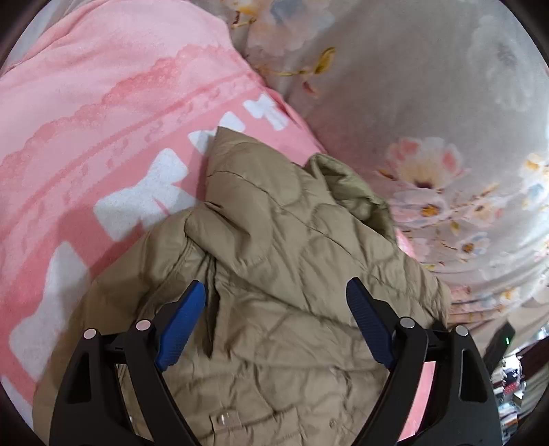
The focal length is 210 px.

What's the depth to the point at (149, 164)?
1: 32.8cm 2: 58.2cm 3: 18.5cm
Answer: 3
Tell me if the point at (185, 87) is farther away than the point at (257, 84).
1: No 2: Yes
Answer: 1
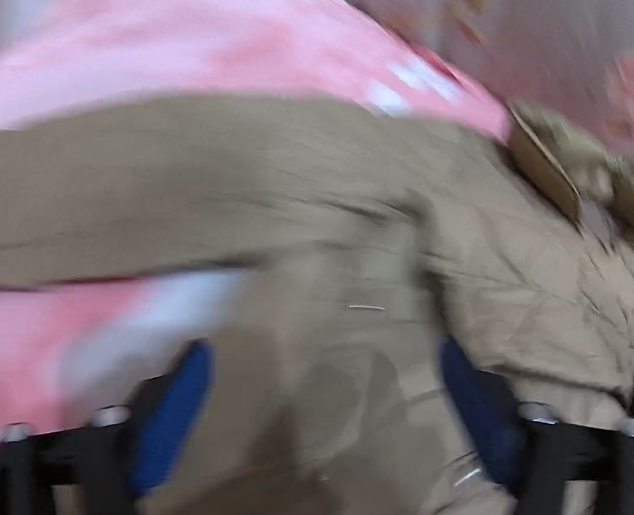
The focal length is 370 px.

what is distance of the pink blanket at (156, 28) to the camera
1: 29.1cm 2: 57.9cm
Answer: 1
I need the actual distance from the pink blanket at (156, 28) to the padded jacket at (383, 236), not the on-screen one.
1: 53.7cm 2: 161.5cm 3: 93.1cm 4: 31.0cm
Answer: 4
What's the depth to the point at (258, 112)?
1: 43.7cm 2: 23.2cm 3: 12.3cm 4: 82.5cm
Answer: 2
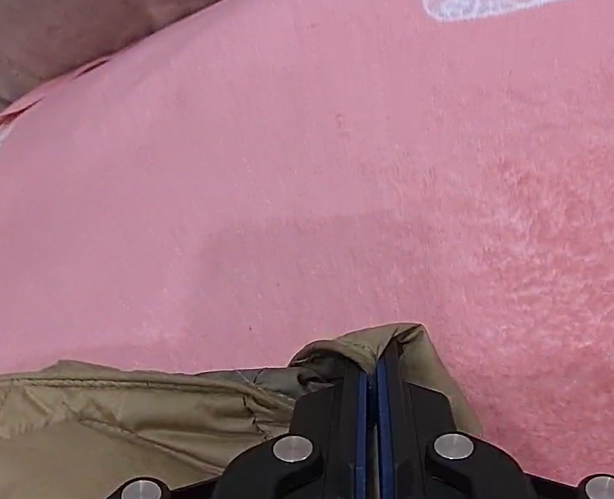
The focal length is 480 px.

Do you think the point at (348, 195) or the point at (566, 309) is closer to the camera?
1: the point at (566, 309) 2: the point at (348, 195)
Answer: 1
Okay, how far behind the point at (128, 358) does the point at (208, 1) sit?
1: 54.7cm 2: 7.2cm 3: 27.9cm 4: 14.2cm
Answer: 3
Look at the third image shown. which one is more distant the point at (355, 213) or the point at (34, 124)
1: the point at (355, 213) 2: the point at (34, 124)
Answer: 2
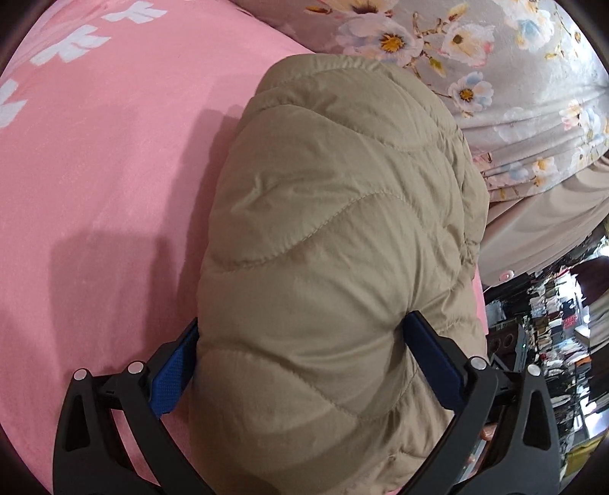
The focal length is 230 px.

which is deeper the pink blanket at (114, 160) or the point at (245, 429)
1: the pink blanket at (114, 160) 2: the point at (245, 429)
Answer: 1
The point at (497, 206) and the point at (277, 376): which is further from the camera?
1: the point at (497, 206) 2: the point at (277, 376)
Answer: 1
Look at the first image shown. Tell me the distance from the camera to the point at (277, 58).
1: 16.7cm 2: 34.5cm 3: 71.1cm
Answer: 2
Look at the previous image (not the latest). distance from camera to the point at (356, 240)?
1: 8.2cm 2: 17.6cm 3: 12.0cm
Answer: 2
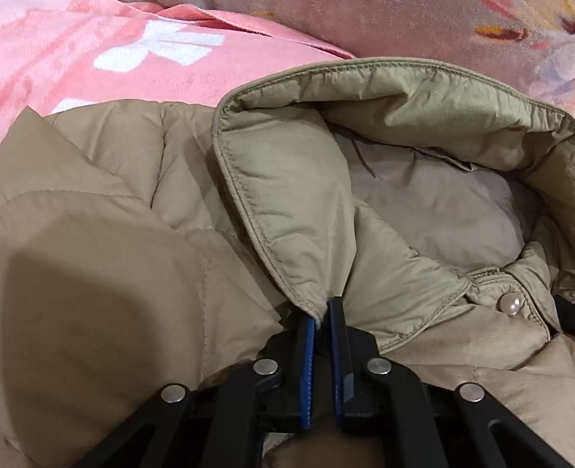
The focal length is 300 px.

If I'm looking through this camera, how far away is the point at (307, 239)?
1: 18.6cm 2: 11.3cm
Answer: 2
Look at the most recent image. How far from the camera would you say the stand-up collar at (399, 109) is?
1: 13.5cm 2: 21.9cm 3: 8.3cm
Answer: 1
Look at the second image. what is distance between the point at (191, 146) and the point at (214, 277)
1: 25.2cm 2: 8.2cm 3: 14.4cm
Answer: 2
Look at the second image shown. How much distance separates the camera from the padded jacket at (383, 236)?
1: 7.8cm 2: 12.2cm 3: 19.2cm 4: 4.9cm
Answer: 3
